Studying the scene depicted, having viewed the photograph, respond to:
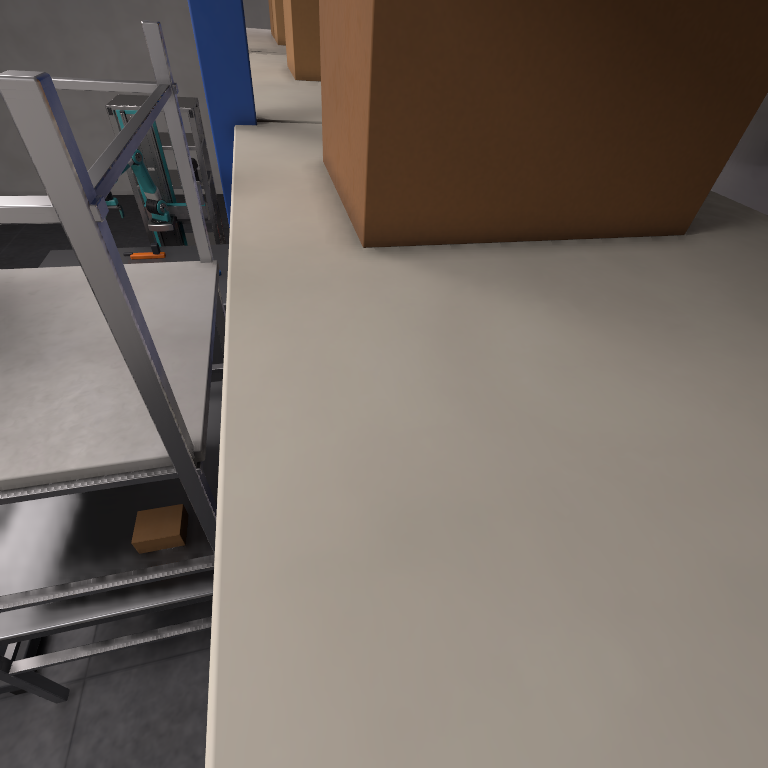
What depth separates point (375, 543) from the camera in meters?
0.24

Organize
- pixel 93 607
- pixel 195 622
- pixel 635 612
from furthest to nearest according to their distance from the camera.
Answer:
pixel 195 622 > pixel 93 607 > pixel 635 612

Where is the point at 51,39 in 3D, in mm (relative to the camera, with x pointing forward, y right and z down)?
(4633, -3748, -3884)

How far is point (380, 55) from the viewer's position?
0.39 meters

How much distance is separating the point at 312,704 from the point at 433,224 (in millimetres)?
485

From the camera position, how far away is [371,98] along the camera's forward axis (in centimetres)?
40.7

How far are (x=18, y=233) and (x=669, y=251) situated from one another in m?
6.44

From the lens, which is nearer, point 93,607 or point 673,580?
point 673,580

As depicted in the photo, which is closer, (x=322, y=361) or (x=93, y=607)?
(x=322, y=361)

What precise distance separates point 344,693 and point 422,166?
47.8cm

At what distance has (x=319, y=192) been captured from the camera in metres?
0.65

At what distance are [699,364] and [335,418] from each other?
345 millimetres

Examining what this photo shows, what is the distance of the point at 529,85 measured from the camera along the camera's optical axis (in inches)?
17.05

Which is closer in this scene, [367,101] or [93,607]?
[367,101]

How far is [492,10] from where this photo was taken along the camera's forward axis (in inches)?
15.07

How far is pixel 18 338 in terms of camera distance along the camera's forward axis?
118.6 cm

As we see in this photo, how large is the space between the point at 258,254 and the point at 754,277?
63.2 cm

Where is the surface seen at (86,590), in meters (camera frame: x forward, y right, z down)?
(1.207, -0.874, 0.607)

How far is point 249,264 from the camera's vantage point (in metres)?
0.46

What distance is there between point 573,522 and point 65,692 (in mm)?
2438

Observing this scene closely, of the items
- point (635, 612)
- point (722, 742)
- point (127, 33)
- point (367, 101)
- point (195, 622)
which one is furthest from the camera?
point (127, 33)

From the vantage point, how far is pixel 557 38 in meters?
0.41

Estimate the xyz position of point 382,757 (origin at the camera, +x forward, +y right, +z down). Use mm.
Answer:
(170, -1, 154)
